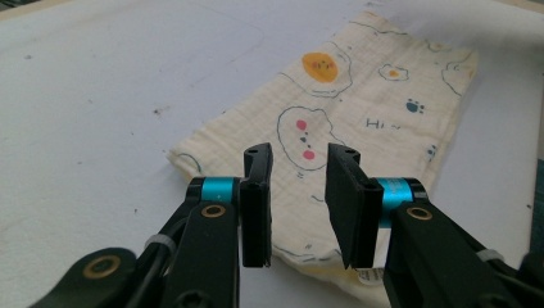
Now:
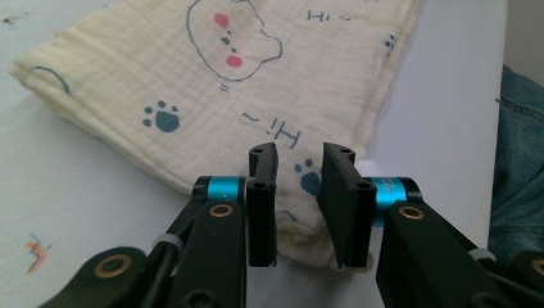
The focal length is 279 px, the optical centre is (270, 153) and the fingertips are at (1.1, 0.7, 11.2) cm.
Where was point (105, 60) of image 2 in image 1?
[223, 151]
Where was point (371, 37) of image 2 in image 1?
[416, 145]
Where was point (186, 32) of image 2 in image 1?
[276, 134]
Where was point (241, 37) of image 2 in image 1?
[315, 136]
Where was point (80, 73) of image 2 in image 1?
[207, 159]
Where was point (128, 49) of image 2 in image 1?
[237, 145]
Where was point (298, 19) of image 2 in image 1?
[359, 125]
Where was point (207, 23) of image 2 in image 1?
[291, 127]
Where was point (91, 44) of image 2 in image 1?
[215, 139]
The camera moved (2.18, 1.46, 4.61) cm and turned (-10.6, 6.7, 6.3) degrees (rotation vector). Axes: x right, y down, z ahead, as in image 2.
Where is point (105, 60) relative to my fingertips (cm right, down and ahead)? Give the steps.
Same point in image 1: (223, 151)
Lens distortion: small
With the camera's turn undone = (223, 151) rotated by (10.6, -6.7, -6.3) degrees = (185, 105)
Parallax in x = 185 - 105 = 80 px
Pixels from centre = 185 - 270 = -85 px
Depth = (focal length * move right - pixels from centre * move ahead) / parallax = (279 * 2.18 - (-85) * 4.61) / 80 = (608.22 - (-391.85)) / 80 = 1000.07 / 80 = 12.5 cm
Right of the camera = (x - centre x) * depth / focal length = (105 - 270) * 12.5 / 279 = -7.4 cm
Down from the camera = (y - centre y) * depth / focal length = (60 - 153) * 12.5 / 279 = -4.2 cm
Offset = (right, down, depth) - fingertips = (-7.4, -4.2, 12.5) - (1.1, 0.7, 11.2) = (-8.5, -4.9, 1.3) cm
Is that point where the fingertips would close? no
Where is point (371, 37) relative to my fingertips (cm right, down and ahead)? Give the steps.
Same point in image 1: (416, 145)
Lens distortion: small
With the camera's turn undone = (416, 145) rotated by (10.6, -6.7, -6.3) degrees = (375, 80)
Parallax in y = 80 - 37 = 43 px
Pixels from centre = 80 - 153 = -73 px
Depth = (focal length * move down - pixels from centre * move ahead) / parallax = (279 * 1.46 - (-73) * 4.61) / 43 = (407.34 - (-336.53)) / 43 = 743.87 / 43 = 17.3 cm
Right of the camera = (x - centre x) * depth / focal length = (371 - 270) * 17.3 / 279 = 6.3 cm
Down from the camera = (y - centre y) * depth / focal length = (37 - 153) * 17.3 / 279 = -7.2 cm
Offset = (right, down, depth) - fingertips = (6.3, -7.2, 17.3) - (1.1, 0.7, 11.2) = (5.2, -7.9, 6.1) cm
Is that point where the fingertips would close? no
